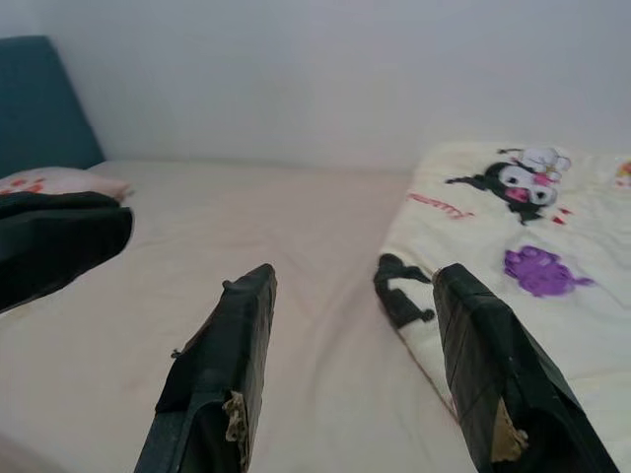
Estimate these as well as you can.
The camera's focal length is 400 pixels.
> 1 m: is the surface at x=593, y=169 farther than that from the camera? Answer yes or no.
no
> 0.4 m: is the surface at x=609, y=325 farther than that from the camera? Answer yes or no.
yes
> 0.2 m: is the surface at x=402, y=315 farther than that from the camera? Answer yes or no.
yes
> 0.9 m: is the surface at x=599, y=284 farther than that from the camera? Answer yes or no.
no
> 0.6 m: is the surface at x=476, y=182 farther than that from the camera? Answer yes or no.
yes
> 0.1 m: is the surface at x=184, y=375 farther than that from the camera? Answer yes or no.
no
